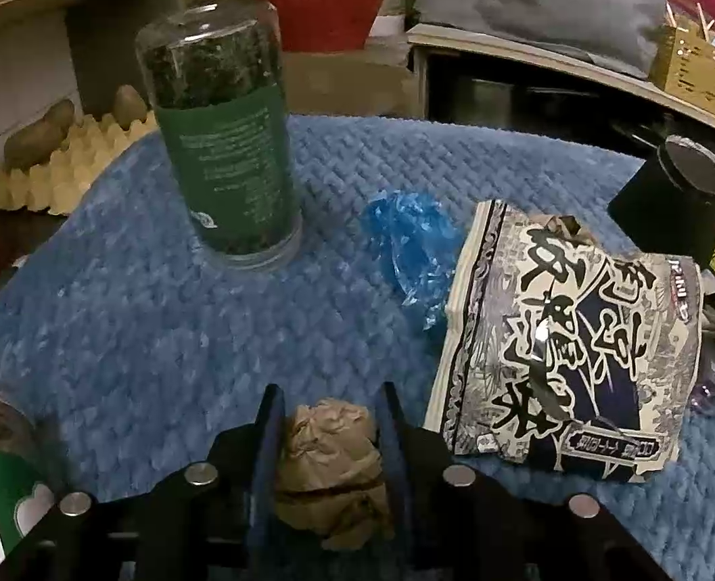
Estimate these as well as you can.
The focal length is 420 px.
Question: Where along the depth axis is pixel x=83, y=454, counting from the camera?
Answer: About 12.5 centimeters.

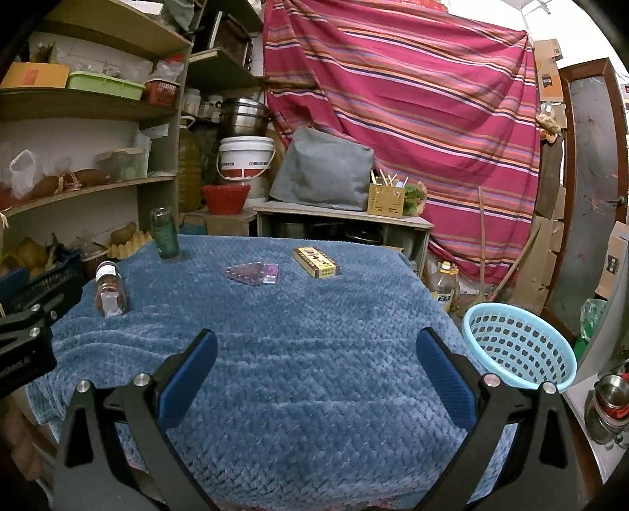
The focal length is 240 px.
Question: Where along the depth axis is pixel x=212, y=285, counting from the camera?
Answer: About 42.3 centimeters.

